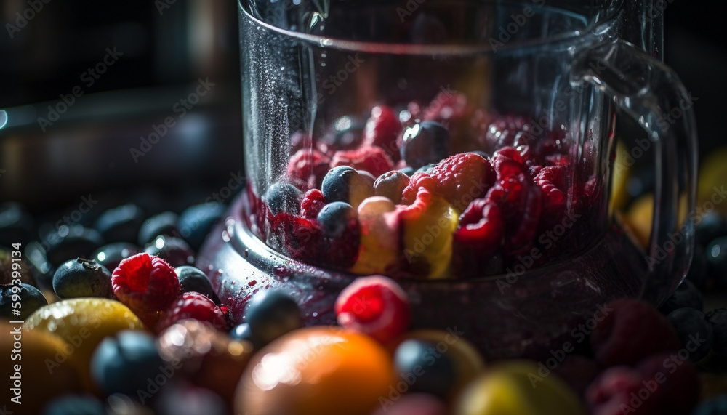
is the raspberry seen at (x=631, y=333) thinner than 0.9 cm across
Write 1 for yes and 0 for no.
0
How wide is the blueberry seen at (x=128, y=363) from the gripper's point of view (centimeters)? Tell me briefly.
1.5 cm, roughly.
How far does the camera sit from the raspberry seen at (x=631, y=333) (centimeters)? Tell me briefly.
Close to 27.7 cm.
Give me the depth of the blueberry seen at (x=128, y=363). (in centimeters) Tell me briefly.
Approximately 25.6 cm.
